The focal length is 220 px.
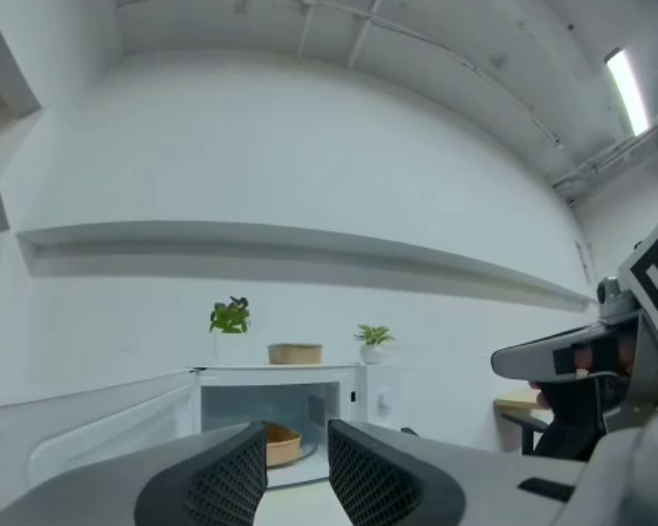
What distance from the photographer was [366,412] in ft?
1.274

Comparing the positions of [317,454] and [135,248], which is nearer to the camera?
[317,454]

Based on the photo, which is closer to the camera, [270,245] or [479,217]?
[270,245]

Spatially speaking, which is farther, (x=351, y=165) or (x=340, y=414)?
(x=351, y=165)

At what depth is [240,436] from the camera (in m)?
0.074

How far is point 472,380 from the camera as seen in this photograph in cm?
100.6

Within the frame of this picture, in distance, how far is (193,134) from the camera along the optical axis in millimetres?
838

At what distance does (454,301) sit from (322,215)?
2.764ft

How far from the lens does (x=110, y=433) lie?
80 mm

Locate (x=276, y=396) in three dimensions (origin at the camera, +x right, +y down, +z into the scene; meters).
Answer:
(-0.151, 0.396, 0.574)

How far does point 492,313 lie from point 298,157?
4.552 feet

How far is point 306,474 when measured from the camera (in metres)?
0.316

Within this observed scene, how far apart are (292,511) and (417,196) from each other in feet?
4.087

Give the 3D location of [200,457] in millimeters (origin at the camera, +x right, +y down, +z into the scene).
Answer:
(-44, 67, 52)

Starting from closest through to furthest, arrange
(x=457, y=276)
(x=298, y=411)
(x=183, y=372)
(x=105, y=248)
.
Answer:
(x=183, y=372) < (x=298, y=411) < (x=105, y=248) < (x=457, y=276)

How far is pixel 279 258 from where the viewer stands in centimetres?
89.9

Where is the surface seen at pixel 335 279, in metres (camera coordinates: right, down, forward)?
(0.029, 0.068, 0.948)

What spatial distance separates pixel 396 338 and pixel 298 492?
2.445 ft

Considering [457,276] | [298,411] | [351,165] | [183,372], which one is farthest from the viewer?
[457,276]

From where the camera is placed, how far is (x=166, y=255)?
749 millimetres

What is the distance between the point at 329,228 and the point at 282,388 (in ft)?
1.902

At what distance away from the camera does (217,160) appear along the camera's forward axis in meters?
0.813

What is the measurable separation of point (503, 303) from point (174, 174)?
1.922 meters
